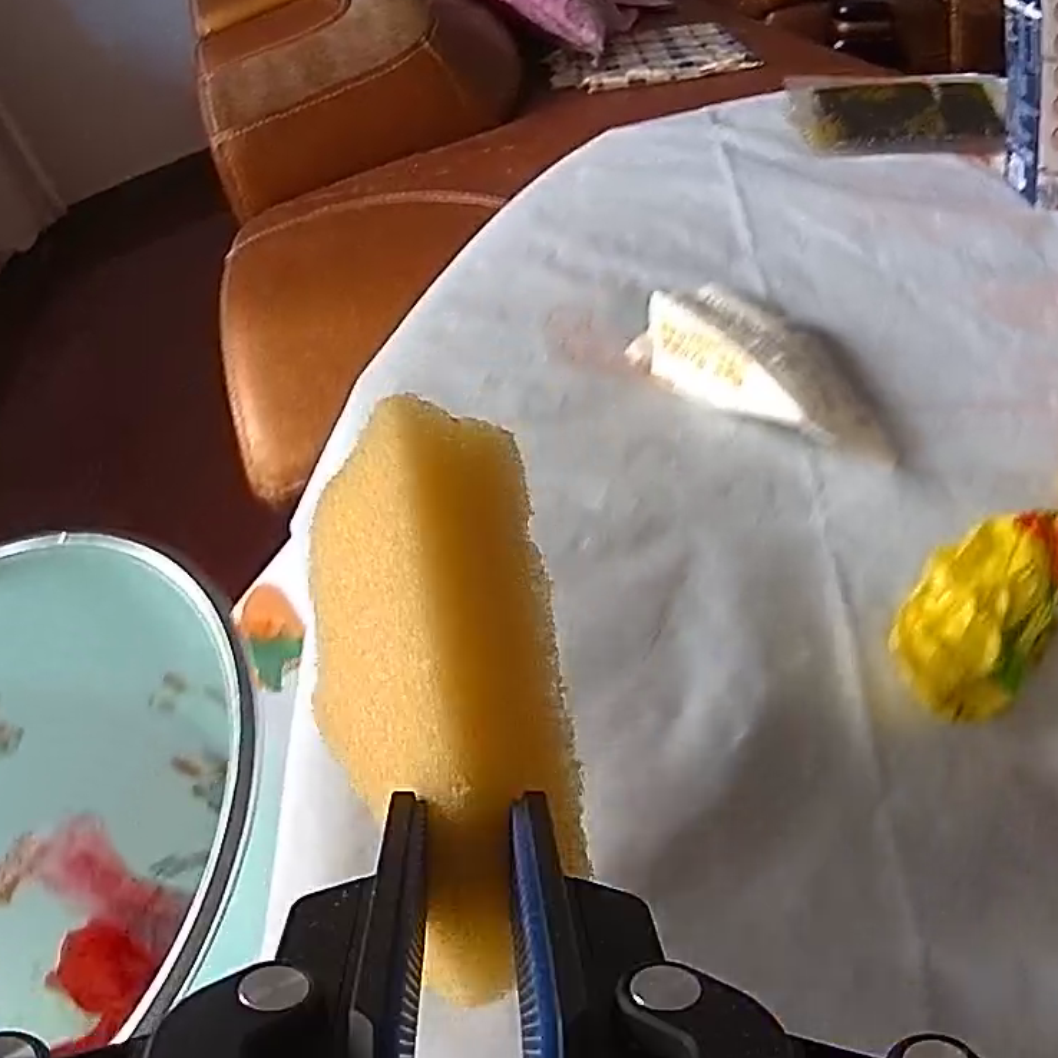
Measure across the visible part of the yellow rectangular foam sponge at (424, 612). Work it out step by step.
Physical span ≈ 9.1 cm
Endpoints: (392, 396), (484, 1003)
Apparent span = √((484 - 392)² + (1003 - 396)²) = 614 px
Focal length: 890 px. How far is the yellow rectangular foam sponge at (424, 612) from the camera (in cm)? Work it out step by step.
Distance from the camera = focal length × physical span / apparent span = 890 × 9.1 / 614 = 13.2 cm
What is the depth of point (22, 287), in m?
2.11
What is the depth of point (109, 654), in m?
0.32
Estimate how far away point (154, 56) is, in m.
2.04
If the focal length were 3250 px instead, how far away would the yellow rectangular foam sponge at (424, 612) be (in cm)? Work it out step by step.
Distance from the camera = focal length × physical span / apparent span = 3250 × 9.1 / 614 = 48.2 cm
